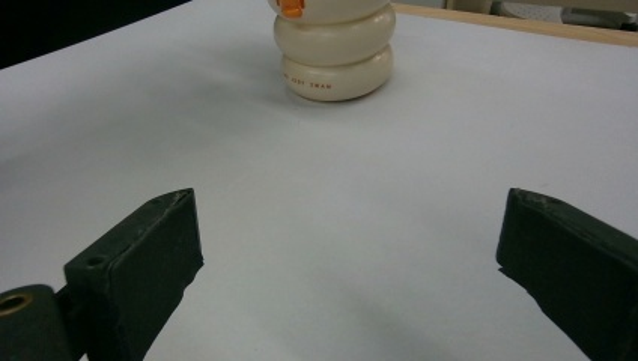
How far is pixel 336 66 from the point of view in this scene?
0.26m

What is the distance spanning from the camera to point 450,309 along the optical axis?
150 millimetres

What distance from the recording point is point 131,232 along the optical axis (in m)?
0.07

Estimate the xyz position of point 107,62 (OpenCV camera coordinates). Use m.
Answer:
(-0.265, -0.148, 0.408)

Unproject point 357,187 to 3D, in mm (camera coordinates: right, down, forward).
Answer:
(25, 5, 211)

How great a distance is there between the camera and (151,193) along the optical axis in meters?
0.23

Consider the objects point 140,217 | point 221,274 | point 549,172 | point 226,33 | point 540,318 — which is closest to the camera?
point 140,217

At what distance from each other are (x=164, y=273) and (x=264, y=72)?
0.30m

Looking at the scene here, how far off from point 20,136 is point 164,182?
18.2 cm

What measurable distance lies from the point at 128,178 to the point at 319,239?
0.510 feet

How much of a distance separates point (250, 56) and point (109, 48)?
0.722 ft

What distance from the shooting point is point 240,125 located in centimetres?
27.5

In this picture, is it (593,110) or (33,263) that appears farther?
(593,110)

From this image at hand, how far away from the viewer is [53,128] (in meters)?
0.30

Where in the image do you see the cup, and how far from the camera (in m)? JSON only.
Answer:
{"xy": [336, 51], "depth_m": 0.249}

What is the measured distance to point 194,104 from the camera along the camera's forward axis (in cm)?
30.9

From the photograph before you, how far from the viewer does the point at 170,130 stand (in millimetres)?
281

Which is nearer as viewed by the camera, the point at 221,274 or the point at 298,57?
the point at 221,274
